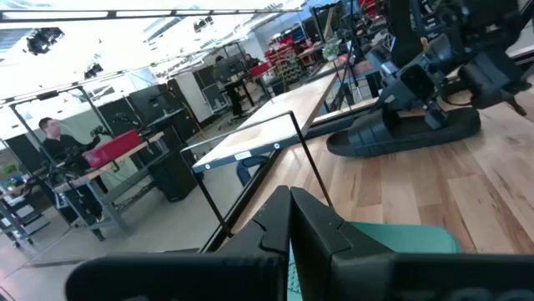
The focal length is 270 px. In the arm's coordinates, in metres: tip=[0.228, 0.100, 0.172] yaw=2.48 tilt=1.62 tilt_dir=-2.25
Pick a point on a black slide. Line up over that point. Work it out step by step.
Black slide: at (382, 134)
Spot straight below the gripper: below the picture
Error right in the picture ≈ 0.155 m
Error up in the picture ≈ 0.395 m
Picture right, in the arm's axes = (cos(yaw), sin(yaw)) = (cos(2.48), sin(2.48)) = (-0.789, 0.614)
Picture up, in the arm's axes = (-sin(yaw), cos(yaw)) = (-0.614, -0.789)
Move = error right × picture right + error up × picture up = 0.155 × (-0.789, 0.614) + 0.395 × (-0.614, -0.789) = (-0.365, -0.216) m
Goal = tip + move = (0.228, 0.100) + (-0.365, -0.216) = (-0.137, -0.116) m
Distance to move = √((-0.365)² + (-0.216)²) = 0.424 m
Lined up before the move (within 0.02 m)? 0.424 ≥ 0.02, so no
